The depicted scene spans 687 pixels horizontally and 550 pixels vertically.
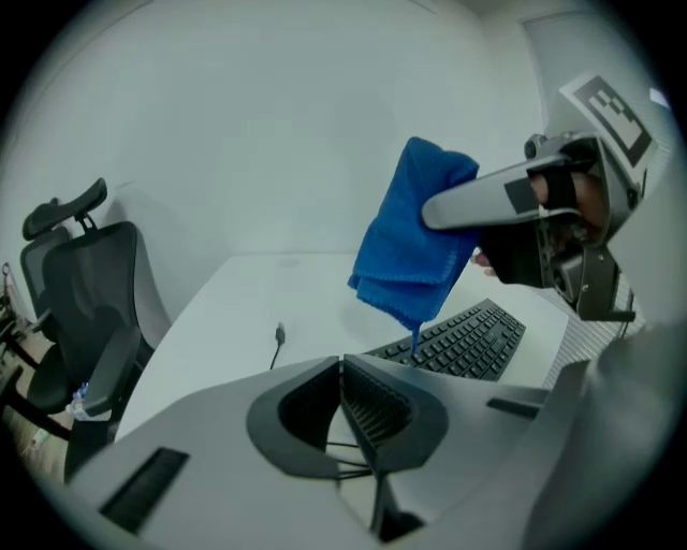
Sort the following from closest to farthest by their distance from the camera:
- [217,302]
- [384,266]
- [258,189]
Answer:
[384,266]
[217,302]
[258,189]

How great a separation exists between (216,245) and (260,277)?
0.252 meters

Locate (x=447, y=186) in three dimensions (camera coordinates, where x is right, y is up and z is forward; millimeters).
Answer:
(66, 57, 87)

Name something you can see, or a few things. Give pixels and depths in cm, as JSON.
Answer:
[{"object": "keyboard", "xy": [464, 342], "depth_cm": 20.4}, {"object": "cloth", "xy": [413, 242], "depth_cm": 11.1}]

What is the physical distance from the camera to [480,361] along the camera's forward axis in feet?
0.562

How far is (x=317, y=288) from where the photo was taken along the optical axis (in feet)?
1.166

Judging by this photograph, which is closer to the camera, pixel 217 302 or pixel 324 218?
pixel 217 302

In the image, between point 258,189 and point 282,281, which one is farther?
point 258,189

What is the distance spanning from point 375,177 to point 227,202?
0.485 metres

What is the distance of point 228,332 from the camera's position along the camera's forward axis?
211mm

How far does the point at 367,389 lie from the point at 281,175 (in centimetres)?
54.0

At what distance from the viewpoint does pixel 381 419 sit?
0.066 m

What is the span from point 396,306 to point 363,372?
6.0 cm

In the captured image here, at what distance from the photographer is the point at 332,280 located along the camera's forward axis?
39.2 cm

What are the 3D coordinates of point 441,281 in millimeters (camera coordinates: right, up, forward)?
(68, -5, 104)

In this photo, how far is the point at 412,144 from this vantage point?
9.2 centimetres

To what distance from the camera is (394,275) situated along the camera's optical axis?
4.87 inches

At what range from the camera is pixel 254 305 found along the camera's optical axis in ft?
0.912
